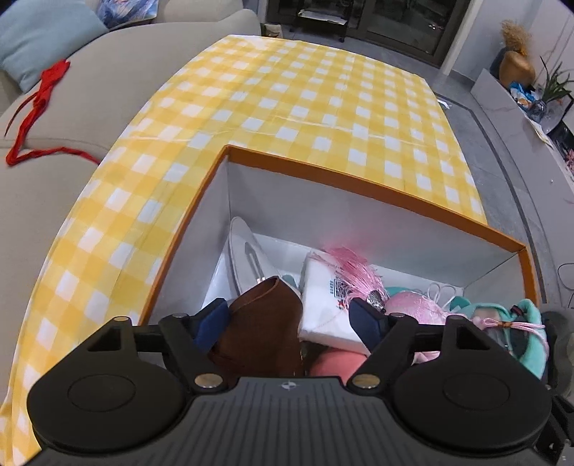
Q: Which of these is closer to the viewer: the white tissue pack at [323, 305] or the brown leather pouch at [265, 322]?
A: The brown leather pouch.
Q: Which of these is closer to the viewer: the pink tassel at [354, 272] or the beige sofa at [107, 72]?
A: The pink tassel.
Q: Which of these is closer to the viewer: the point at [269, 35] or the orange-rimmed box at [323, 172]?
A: The orange-rimmed box at [323, 172].
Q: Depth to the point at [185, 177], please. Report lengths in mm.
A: About 309 millimeters.
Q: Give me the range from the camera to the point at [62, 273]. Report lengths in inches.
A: About 8.8 inches.
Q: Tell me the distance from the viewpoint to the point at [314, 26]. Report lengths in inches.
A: About 65.8 inches.
